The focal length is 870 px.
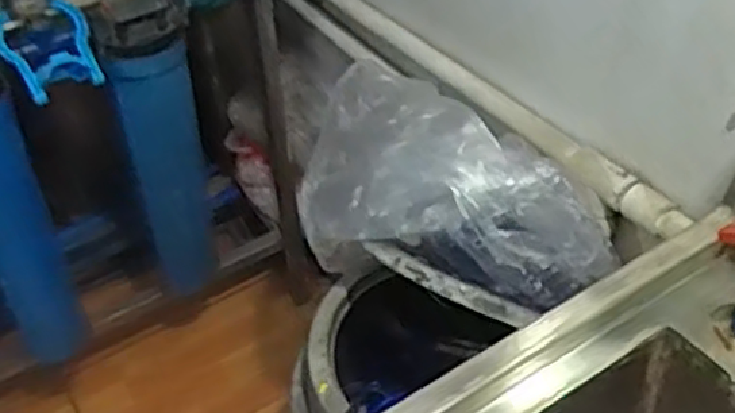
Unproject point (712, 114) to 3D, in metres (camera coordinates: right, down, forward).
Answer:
(0.335, -0.090, 0.834)

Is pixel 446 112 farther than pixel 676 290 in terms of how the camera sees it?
Yes

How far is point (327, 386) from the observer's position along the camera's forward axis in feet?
3.380

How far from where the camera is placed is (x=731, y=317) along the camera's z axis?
27.58 inches

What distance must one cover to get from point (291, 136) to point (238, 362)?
53.5 cm

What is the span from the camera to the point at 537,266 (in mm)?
896

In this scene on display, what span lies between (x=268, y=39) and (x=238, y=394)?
775 mm

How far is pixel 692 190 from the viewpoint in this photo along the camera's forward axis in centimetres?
87.6

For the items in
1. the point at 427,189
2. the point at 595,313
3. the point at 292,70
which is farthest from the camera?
the point at 292,70

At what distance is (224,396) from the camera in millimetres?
1848

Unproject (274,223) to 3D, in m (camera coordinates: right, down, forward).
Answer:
(-0.200, 0.036, 1.900)

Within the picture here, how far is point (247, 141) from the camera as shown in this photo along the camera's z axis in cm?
177.1

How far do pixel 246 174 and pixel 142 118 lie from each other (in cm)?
52.6

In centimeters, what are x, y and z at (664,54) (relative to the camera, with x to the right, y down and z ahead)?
(29.7, -15.2, 86.1)

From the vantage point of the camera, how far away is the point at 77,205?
73.06 inches

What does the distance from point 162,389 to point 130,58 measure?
2.905 ft

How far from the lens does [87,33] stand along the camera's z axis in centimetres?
117.5

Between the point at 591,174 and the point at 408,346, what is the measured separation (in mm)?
381

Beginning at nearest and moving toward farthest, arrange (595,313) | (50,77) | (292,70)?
1. (595,313)
2. (50,77)
3. (292,70)

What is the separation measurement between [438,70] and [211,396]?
3.167 feet

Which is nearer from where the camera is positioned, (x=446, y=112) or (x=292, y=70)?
(x=446, y=112)

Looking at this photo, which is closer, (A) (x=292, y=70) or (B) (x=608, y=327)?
(B) (x=608, y=327)

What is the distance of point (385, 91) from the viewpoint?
1.014 metres
